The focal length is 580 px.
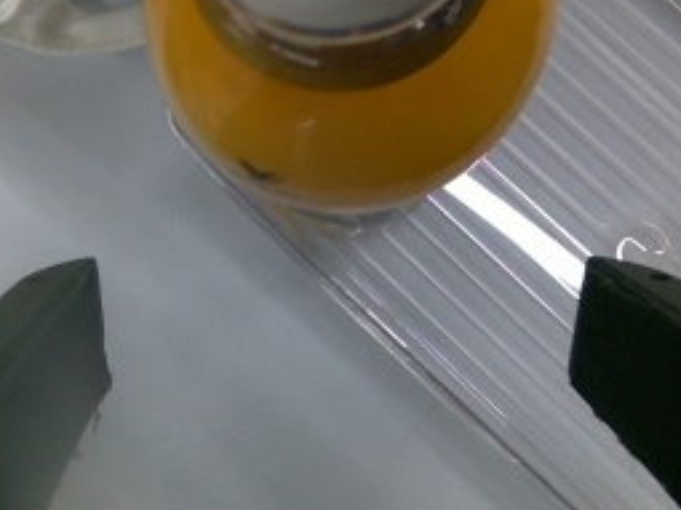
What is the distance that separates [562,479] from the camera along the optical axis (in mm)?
215

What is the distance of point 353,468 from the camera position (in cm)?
21.5

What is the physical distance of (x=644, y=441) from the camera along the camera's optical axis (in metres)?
0.086

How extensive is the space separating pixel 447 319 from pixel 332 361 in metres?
0.044

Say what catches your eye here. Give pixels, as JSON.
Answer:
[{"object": "clear ribbed plastic tray", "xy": [626, 198]}, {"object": "bottle", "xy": [348, 102]}]

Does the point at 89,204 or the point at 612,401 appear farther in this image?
the point at 89,204

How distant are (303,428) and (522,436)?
79 millimetres

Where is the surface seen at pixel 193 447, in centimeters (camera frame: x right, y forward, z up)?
(-5.6, 21.6, -7.3)

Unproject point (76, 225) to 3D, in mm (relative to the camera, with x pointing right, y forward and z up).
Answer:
(-102, 215, 11)

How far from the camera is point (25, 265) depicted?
0.216 m

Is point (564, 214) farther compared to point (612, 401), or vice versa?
point (564, 214)

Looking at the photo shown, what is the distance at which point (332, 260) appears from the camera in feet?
0.701

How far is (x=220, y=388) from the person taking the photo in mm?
215

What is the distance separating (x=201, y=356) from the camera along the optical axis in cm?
21.5

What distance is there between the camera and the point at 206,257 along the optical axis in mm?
214

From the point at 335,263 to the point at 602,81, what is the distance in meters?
0.116

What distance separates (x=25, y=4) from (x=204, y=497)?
179 millimetres
